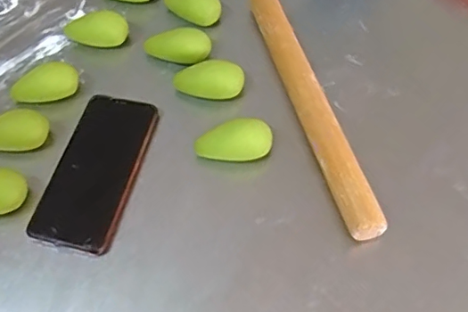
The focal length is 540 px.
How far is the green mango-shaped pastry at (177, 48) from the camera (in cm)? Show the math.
Edge pixels: (143, 46), (211, 46)
Actual size across the view ≈ 7.4 cm
Size in the image = 211 - 143 = 68 px
Depth = focal length · actual size / size in the image = 540 · 7.4 / 68 = 58.8 cm
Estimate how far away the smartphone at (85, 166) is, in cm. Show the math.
Edge pixels: (123, 99), (64, 247)
Actual size across the view ≈ 14.9 cm
Size in the image = √((123 - 64)² + (247 - 99)²) = 159 px
Depth = focal length · actual size / size in the image = 540 · 14.9 / 159 = 50.6 cm
